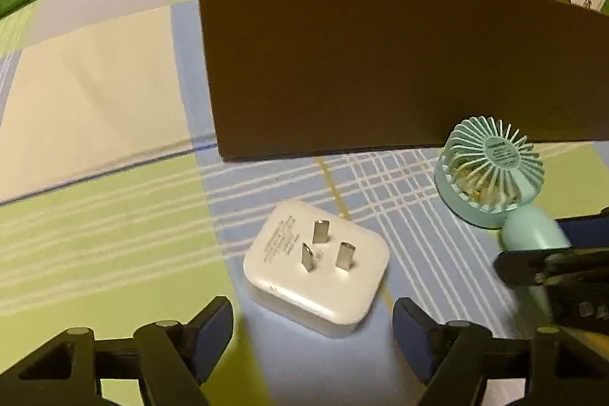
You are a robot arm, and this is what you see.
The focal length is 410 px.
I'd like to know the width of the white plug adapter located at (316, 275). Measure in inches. The white plug adapter located at (316, 275): about 2.3 inches.
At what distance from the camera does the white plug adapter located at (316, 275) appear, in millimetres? The depth is 174 millimetres.
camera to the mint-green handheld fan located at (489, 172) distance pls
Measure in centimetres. Depth: 20.2 centimetres.
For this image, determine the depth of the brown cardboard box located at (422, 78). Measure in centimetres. The brown cardboard box located at (422, 78) sits about 19.9 centimetres away.
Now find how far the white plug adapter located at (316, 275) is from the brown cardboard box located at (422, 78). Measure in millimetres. Roughly 113 millimetres in a straight line.
